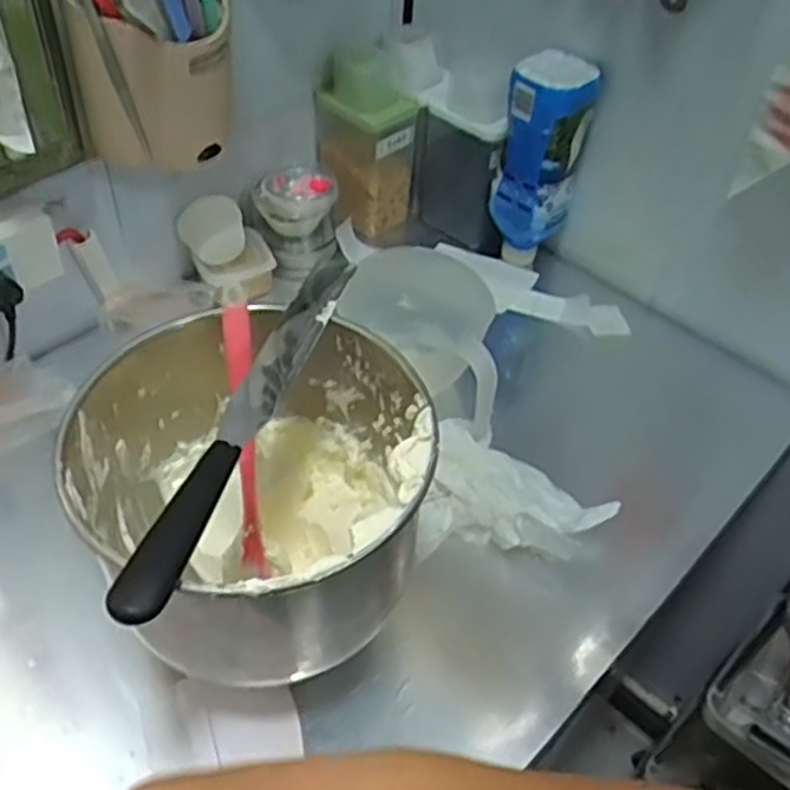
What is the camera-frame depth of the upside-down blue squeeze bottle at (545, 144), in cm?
91.9
